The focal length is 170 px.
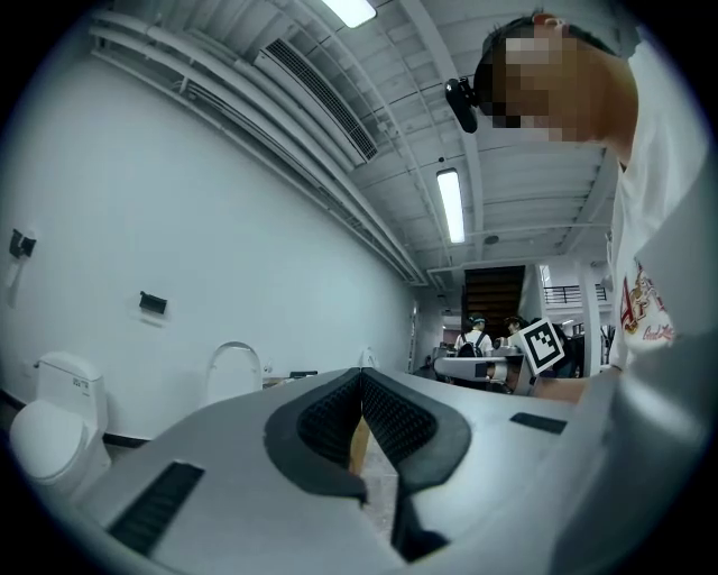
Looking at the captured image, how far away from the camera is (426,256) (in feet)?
10.273

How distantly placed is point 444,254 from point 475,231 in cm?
84.0

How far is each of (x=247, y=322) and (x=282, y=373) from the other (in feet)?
1.826

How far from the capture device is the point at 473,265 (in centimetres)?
279.1

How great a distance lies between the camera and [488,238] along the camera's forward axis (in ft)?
6.994

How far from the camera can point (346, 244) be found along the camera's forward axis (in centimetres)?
219.6

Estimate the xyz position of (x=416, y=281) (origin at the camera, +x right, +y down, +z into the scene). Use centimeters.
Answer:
(130.1, -12.0, 365.1)

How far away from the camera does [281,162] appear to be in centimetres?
137.2

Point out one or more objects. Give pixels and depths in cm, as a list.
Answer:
- raised seat (233, 371): 85.5 cm

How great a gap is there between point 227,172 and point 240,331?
129.3 centimetres

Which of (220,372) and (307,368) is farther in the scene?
(307,368)

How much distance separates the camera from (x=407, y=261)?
2.771m

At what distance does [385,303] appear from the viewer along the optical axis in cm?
295.1

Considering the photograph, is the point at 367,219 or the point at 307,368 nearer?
the point at 307,368

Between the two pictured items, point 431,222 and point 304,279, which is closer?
point 304,279

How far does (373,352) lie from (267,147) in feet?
9.393

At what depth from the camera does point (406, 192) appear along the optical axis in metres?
1.877

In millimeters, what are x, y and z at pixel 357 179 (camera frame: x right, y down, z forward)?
(-10, -1283, 1825)
